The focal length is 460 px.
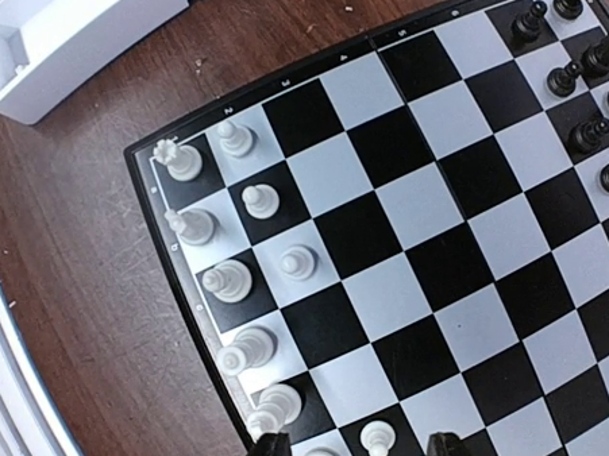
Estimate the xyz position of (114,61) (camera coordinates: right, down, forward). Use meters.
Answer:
(-0.119, -0.101, 0.255)

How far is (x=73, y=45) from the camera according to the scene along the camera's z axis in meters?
0.221

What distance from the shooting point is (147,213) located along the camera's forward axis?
8.87 inches

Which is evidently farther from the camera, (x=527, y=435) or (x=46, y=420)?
(x=46, y=420)

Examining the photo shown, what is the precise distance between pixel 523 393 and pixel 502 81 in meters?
0.154

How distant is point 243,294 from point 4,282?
172mm

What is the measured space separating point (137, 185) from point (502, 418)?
215mm

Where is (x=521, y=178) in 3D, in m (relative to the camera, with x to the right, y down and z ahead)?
(0.103, -0.023, 0.200)

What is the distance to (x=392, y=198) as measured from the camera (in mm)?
208

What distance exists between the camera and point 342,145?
213 mm

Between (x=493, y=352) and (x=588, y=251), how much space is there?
0.224 ft

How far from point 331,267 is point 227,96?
0.101 m

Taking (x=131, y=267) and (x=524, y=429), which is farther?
(x=131, y=267)

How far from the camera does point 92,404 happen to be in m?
0.237

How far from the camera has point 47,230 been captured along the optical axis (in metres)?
0.250

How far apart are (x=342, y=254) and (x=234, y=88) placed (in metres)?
0.109

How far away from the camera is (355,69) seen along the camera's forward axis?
0.216 m

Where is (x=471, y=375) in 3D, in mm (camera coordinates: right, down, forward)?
(76, 69, 195)

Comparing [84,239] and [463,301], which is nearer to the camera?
[463,301]

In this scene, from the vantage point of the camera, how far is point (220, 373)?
8.35 inches

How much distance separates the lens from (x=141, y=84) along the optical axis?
0.250m
